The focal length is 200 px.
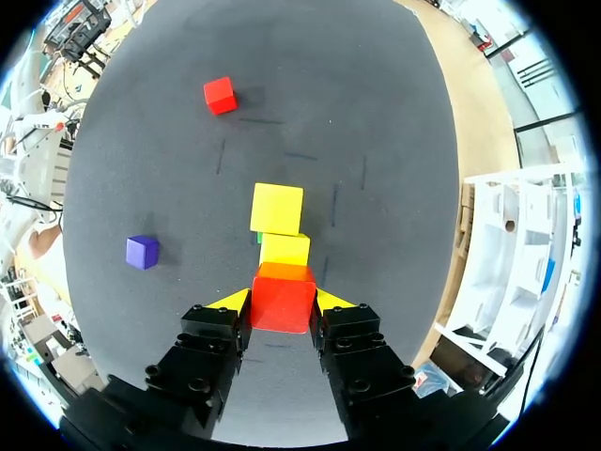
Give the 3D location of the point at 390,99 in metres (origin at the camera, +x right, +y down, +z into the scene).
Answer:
(0.138, -0.163, 0.207)

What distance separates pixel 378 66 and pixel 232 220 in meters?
0.30

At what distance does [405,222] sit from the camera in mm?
213

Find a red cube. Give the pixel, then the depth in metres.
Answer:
[283, 299], 0.087 metres

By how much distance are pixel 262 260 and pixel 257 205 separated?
0.03m

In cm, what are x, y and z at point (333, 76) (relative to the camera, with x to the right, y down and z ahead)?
(5.9, -18.4, 20.3)

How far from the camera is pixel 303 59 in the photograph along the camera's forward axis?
201 mm

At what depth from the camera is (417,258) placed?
0.705 feet

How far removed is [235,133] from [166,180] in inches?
3.85

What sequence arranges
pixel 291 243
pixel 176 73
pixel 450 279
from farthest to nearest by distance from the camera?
pixel 450 279
pixel 176 73
pixel 291 243

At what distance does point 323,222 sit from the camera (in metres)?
0.21

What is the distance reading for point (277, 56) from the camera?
19.9 centimetres

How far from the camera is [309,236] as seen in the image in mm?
209

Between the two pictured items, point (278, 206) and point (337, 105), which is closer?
point (278, 206)

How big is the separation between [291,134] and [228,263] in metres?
0.16

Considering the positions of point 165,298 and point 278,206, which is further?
point 165,298

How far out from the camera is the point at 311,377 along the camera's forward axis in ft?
0.70

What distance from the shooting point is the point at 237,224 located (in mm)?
205
